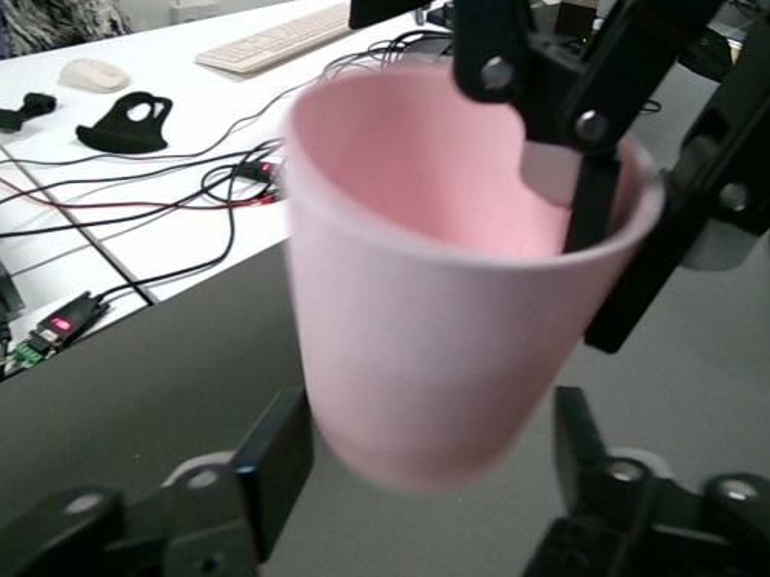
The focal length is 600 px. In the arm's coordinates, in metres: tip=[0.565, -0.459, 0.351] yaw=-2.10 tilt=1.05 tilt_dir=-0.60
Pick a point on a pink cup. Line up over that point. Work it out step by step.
Pink cup: pixel (436, 285)
Where the gripper would land: (434, 439)
Error right in the picture ≈ -0.005 m
Error up in the picture ≈ -0.032 m (measured in the arm's xy plane; from this camera angle, the point appears above the landing spot)
Picture right, in the arm's axes = (cos(yaw), sin(yaw)) = (cos(-2.10), sin(-2.10)) = (-0.505, -0.863)
Picture up, in the arm's axes = (-sin(yaw), cos(yaw)) = (0.863, -0.505)
Move = error right * picture right + error up * picture up = -0.005 * (-0.505, -0.863) + (-0.032) * (0.863, -0.505) = (-0.025, 0.020) m
Target = tip + move = (0.565, -0.459) + (-0.025, 0.020) = (0.540, -0.439) m
Distance to move = sqrt((-0.025)^2 + 0.020^2) = 0.032 m
Lined up already (within 0.02 m)? 0.032 >= 0.02, so no
